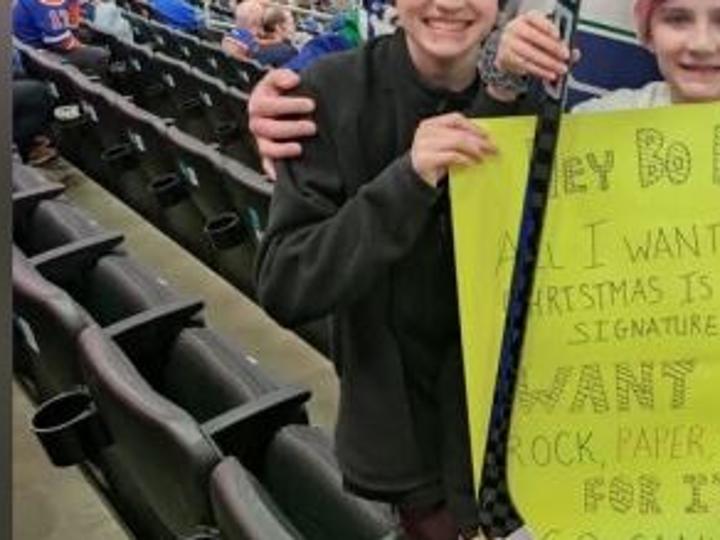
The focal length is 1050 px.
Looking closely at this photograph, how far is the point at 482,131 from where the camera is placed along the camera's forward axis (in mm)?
800

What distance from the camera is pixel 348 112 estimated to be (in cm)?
93

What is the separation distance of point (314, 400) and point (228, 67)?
2565 mm

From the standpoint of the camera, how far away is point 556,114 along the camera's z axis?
0.73m

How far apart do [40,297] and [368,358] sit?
3.36 feet

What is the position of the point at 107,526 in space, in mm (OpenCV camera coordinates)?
(-417, 436, 1996)

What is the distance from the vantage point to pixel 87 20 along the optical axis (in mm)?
5688

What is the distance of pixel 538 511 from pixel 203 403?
1.11 metres

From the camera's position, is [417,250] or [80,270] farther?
[80,270]

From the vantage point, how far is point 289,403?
1604mm

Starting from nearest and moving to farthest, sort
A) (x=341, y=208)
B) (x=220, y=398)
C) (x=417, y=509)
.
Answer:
1. (x=341, y=208)
2. (x=417, y=509)
3. (x=220, y=398)

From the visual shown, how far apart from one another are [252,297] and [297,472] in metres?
1.40

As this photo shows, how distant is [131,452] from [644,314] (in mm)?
944

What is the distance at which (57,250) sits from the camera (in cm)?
237

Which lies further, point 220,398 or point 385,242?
point 220,398

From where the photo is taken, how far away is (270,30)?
12.9 feet

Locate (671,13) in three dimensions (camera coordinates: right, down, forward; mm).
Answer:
(238, -197, 768)

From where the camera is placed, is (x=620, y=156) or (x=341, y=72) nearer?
(x=620, y=156)

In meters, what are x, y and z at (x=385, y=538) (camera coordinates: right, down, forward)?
(0.03, 0.29, 1.18)

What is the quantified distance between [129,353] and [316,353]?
73 centimetres

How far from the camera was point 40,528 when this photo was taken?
6.57 feet

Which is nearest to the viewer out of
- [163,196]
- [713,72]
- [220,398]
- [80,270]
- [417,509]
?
[713,72]

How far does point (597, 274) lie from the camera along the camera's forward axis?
796 millimetres
